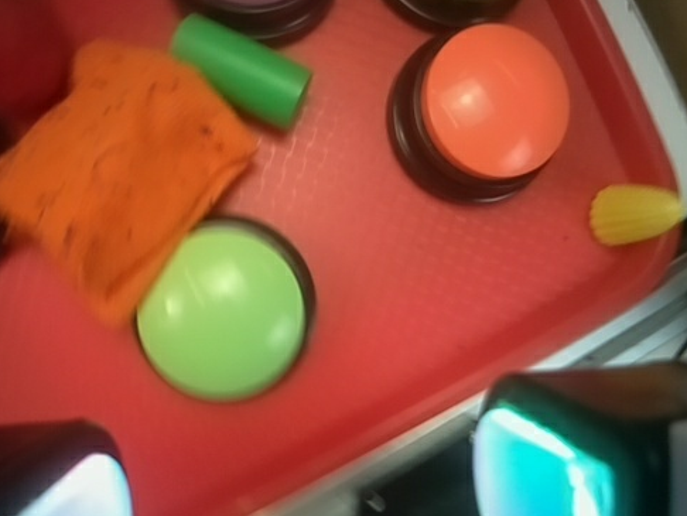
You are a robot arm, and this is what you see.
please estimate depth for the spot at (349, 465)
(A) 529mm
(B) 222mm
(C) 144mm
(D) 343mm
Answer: B
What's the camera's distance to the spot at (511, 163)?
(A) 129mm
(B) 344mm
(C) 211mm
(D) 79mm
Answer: C
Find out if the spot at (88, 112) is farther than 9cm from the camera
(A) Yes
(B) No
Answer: A
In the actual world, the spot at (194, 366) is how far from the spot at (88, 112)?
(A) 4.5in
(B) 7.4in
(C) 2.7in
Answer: A
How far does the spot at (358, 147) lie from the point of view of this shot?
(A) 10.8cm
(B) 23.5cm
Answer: B
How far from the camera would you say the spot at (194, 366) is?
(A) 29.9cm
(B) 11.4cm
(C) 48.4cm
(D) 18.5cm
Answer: D
